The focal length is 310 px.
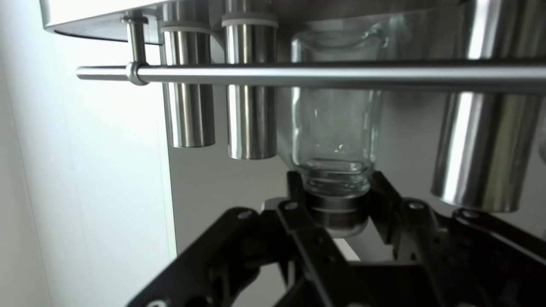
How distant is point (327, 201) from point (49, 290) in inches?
41.55

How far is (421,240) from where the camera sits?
9.6cm

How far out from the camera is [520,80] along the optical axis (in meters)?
0.088

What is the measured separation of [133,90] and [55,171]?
1.267 ft

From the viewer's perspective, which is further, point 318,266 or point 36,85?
point 36,85

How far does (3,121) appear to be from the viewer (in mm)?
757

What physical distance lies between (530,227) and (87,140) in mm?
609

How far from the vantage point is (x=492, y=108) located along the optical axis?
115 millimetres

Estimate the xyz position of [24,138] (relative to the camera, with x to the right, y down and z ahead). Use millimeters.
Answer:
(-597, -39, 746)

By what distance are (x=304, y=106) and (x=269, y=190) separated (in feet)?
1.558

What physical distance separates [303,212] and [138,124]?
0.387 metres

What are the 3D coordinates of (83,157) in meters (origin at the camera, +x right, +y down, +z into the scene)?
(-0.350, 0.005, 0.573)

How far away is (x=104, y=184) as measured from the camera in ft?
1.792

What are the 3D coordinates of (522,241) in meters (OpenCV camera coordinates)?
(0.081, 0.029, 0.103)

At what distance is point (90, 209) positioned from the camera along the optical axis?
0.603 metres

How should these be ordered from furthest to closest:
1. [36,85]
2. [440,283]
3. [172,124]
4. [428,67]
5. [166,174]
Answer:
[36,85] > [166,174] > [172,124] > [428,67] > [440,283]

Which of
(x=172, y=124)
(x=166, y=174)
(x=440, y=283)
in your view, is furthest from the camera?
(x=166, y=174)

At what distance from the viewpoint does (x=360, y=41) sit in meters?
0.143

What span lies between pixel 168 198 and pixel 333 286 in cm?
40.0

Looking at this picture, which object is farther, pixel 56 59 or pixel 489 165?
pixel 56 59

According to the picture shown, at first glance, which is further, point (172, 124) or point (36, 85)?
point (36, 85)

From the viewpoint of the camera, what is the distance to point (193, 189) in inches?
18.12

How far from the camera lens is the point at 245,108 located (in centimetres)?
18.3
